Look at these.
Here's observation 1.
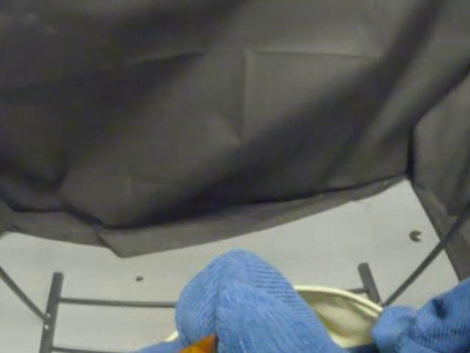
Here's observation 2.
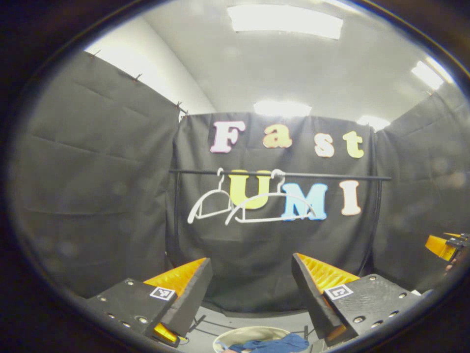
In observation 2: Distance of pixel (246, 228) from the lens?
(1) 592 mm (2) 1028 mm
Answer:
(2) 1028 mm
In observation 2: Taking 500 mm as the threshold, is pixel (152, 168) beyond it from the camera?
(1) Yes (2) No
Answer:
(1) Yes
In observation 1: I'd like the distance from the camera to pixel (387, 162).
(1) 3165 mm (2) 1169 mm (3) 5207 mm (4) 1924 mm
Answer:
(2) 1169 mm
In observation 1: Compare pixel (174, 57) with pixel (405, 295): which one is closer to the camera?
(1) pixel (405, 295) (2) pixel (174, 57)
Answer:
(2) pixel (174, 57)
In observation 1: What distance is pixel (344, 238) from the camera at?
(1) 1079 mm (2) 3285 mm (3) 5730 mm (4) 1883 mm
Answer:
(1) 1079 mm
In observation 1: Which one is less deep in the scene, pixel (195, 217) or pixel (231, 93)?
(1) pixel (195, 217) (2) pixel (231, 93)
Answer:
(2) pixel (231, 93)
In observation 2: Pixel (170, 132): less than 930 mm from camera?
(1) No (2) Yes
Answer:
(1) No
